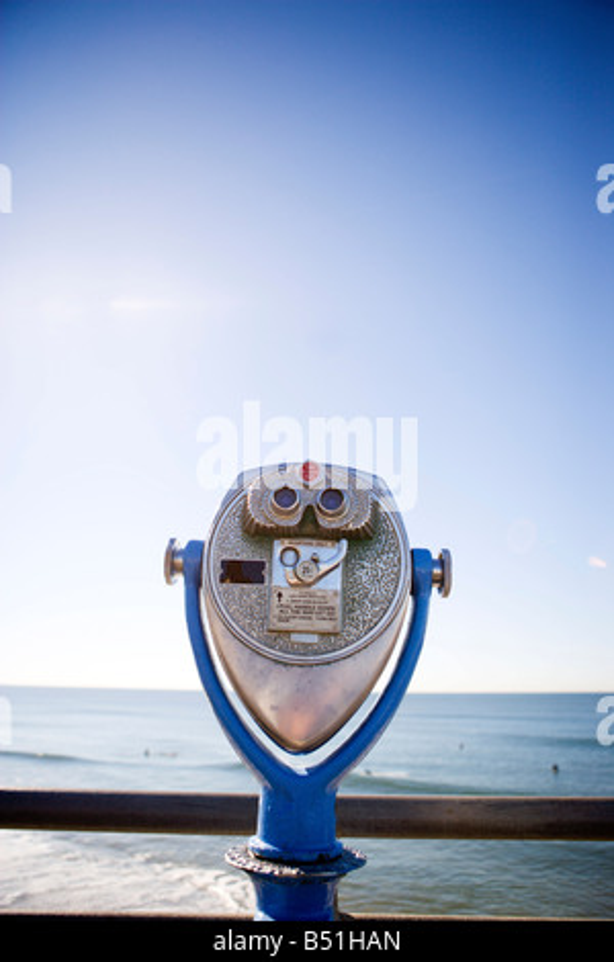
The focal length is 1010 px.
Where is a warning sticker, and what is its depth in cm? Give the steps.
Location: (305, 610)
Edge pixels: (271, 606), (340, 613)
Span in pixels = √((340 - 271)² + (613 - 606)²) = 69 px
True span ≈ 10.1 cm
Distance = focal length × true span / span in pixels = 1010 × 10.1 / 69 = 147.8 cm
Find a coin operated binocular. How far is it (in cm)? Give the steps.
Location: (303, 653)
Edge pixels: (291, 915), (312, 465)
Span in pixels = √((312 - 291)² + (915 - 465)²) = 450 px
True span ≈ 65.3 cm
Distance = focal length × true span / span in pixels = 1010 × 65.3 / 450 = 146.6 cm
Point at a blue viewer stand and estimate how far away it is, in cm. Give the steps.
Location: (297, 791)
Edge pixels: (289, 917), (416, 549)
Span in pixels = √((416 - 289)² + (917 - 549)²) = 389 px
True span ≈ 53.6 cm
Distance = focal length × true span / span in pixels = 1010 × 53.6 / 389 = 139.2 cm
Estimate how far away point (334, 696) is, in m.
1.434
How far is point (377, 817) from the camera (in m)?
1.710
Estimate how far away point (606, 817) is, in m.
1.692
